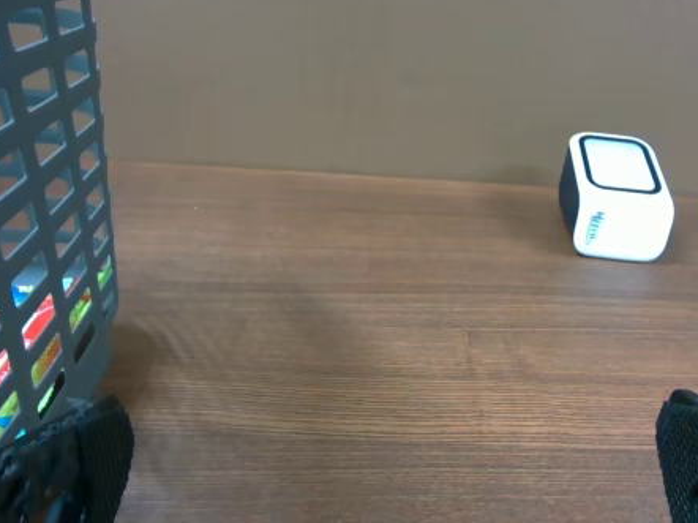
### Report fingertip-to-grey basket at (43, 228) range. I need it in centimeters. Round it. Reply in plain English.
Right now, the grey basket at (43, 228) is 21 cm from the gripper tips.

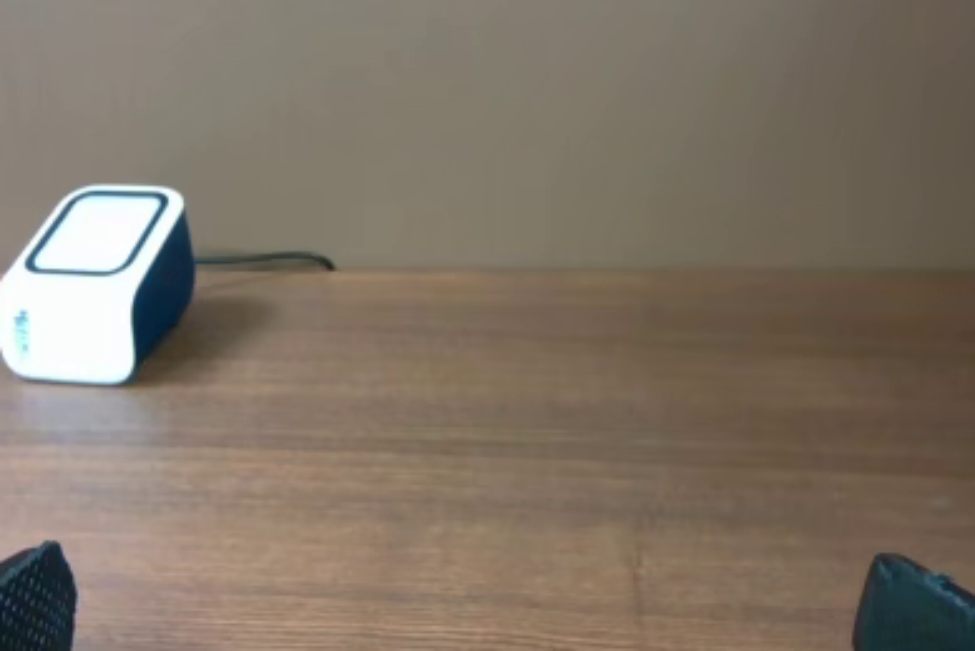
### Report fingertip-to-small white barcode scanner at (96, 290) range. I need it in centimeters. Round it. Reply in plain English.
Right now, the small white barcode scanner at (96, 290) is 44 cm from the gripper tips.

